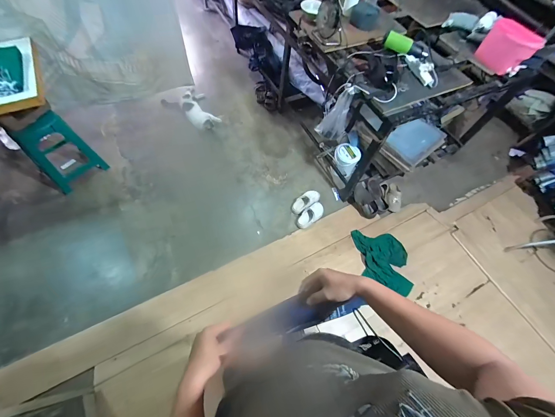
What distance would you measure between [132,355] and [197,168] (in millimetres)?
1371

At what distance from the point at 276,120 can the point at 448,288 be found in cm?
190.4

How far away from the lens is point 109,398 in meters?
1.231

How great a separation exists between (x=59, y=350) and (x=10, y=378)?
0.225 metres

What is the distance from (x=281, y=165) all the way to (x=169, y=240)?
103.9 cm

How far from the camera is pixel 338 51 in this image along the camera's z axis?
1.394 metres

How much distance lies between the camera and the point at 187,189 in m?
2.067

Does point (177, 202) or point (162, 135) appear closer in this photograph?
point (177, 202)

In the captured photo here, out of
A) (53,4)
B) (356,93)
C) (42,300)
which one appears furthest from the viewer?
(42,300)

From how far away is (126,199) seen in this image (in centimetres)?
185.6

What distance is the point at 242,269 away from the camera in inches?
63.46

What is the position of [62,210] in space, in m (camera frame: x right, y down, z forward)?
(-1.562, 0.011, 1.835)

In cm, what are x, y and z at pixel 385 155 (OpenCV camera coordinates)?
(82.6, -40.7, 192.2)

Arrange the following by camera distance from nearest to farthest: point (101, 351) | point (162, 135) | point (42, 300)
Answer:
point (42, 300), point (101, 351), point (162, 135)

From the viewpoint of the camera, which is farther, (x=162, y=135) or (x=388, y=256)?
(x=162, y=135)

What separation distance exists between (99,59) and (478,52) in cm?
243.4

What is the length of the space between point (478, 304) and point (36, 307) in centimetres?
279.4

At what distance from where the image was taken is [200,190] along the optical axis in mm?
2081

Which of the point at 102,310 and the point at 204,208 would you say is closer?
the point at 102,310

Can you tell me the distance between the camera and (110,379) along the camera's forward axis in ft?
4.167

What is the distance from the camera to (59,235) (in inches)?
68.03

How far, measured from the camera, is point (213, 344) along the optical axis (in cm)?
50.8

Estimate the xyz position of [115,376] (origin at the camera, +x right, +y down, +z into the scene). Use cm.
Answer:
(-82.8, 85.7, 128.5)
